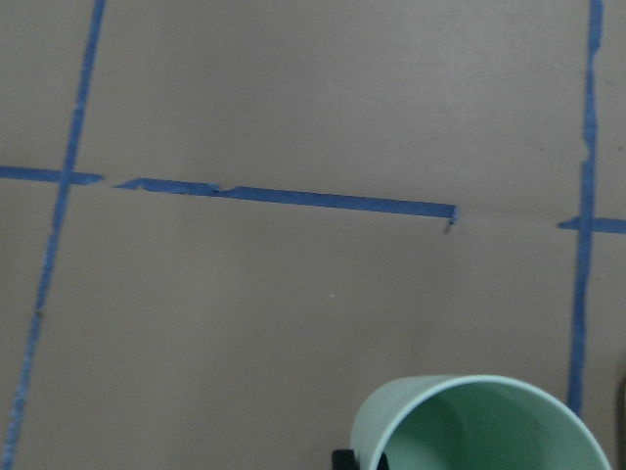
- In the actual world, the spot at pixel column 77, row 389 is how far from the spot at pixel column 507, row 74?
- 40.1 cm
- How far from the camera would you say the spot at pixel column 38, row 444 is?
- 33.5 cm
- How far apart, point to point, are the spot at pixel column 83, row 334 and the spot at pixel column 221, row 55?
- 24.4 cm
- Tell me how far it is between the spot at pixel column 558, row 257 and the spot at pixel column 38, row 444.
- 40.4 cm
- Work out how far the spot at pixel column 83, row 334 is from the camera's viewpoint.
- 34.4 cm
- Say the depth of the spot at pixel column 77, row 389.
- 33.8 cm
